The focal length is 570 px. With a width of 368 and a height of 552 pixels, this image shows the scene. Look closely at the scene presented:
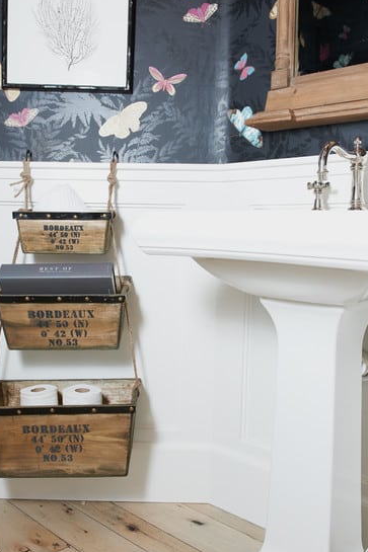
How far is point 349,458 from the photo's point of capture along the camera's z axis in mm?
1305

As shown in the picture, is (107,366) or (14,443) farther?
(107,366)

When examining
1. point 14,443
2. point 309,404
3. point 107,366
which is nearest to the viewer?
point 309,404

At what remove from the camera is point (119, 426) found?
152 centimetres

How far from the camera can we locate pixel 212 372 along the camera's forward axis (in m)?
1.80

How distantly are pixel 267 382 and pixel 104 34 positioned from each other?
115 cm

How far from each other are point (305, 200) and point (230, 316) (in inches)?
16.8

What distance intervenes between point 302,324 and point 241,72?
32.9 inches

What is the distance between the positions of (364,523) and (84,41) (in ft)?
5.14

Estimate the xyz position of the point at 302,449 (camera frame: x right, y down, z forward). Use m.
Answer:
(0.27, 0.39, 1.29)

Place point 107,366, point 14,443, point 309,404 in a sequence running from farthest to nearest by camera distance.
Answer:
point 107,366 > point 14,443 > point 309,404

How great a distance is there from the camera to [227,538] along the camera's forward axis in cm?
162

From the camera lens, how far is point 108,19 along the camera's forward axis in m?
1.69

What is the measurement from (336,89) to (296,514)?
40.7 inches

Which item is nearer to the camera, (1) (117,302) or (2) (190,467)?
(1) (117,302)

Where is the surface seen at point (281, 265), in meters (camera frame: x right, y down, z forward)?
(0.19, -0.02, 1.14)

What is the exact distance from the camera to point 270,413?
1695 mm

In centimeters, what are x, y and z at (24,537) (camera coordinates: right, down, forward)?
(-44, 73, 157)

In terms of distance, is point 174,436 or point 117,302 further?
point 174,436

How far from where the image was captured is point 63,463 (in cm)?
153

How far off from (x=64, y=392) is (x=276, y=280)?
760 mm

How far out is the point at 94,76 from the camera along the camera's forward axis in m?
1.70

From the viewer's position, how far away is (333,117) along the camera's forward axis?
4.81ft
